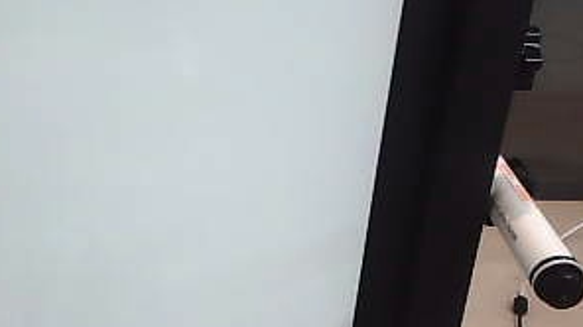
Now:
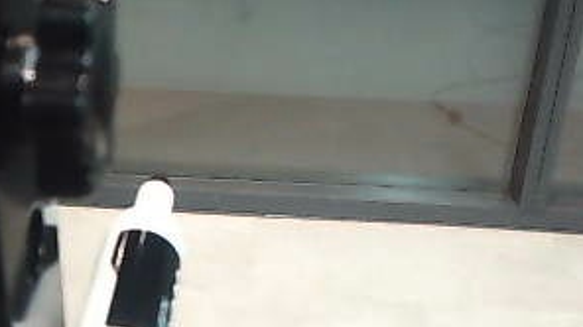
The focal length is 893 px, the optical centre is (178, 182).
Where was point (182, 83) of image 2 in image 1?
hidden
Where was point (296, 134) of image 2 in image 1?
hidden
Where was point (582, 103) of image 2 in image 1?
hidden
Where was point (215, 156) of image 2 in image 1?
hidden
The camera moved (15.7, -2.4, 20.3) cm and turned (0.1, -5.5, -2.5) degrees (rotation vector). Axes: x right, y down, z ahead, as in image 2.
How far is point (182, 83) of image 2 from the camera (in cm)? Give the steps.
Same point in image 1: hidden, so can't triangulate
Depth ≈ 168.0 cm
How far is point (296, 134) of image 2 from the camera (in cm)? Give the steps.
Same point in image 1: hidden, so can't triangulate
Depth ≈ 173.7 cm
